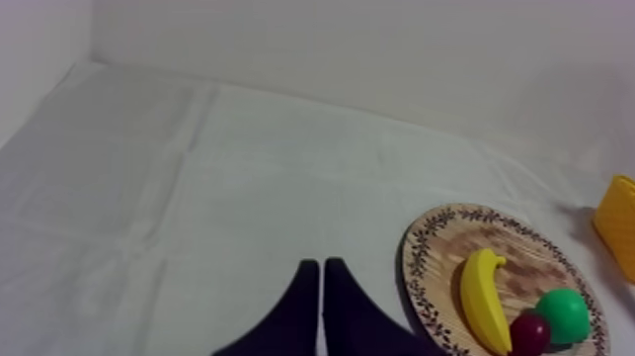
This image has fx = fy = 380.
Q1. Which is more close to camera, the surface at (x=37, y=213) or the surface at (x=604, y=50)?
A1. the surface at (x=37, y=213)

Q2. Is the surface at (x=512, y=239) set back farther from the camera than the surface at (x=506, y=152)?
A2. no

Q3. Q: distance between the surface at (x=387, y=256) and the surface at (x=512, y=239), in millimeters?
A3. 216 mm

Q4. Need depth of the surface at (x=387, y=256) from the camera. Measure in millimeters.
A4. 408 mm

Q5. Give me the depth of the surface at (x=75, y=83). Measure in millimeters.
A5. 531 mm

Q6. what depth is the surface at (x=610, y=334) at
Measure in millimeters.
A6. 390 mm

